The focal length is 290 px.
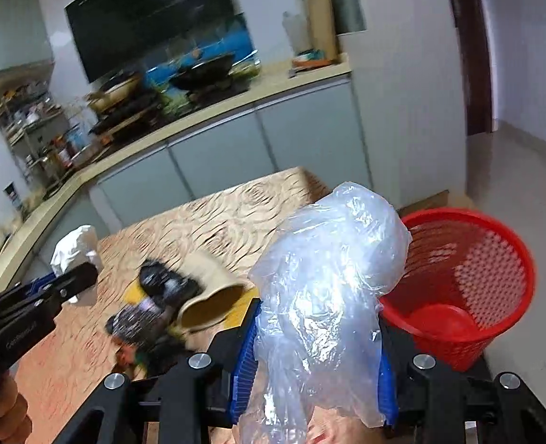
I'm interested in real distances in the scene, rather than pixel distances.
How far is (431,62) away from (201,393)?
1.00 meters

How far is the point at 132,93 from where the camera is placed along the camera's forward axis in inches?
44.46

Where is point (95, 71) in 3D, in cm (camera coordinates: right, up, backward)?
(-95.4, 78.5, -117.9)

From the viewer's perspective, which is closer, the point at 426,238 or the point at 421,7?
the point at 426,238

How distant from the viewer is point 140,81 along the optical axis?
1152mm

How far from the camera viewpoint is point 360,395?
3.10 inches

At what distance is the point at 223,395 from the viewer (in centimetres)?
6.6

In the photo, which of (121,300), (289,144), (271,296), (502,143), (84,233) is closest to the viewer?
(271,296)

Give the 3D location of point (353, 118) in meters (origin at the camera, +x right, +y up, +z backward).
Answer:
(0.310, 0.416, -1.085)

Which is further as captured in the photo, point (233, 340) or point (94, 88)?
point (94, 88)

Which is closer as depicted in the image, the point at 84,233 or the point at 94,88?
the point at 84,233

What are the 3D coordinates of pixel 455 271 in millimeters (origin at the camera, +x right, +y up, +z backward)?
(277, -75, -381)

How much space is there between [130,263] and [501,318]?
2.014 feet

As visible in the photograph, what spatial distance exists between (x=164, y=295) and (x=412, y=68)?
2.908 ft

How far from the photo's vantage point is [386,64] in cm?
73.2

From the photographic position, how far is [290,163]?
3.808ft

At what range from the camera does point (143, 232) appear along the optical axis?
0.59m

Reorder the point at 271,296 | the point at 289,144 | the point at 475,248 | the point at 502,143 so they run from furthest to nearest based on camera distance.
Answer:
1. the point at 502,143
2. the point at 289,144
3. the point at 475,248
4. the point at 271,296

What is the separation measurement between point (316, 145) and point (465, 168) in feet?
1.99

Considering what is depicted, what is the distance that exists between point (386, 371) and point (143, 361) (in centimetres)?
27.1

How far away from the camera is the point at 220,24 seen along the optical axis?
1.27 metres

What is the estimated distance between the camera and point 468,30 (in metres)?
1.36

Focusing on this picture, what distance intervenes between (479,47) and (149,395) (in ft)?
7.81
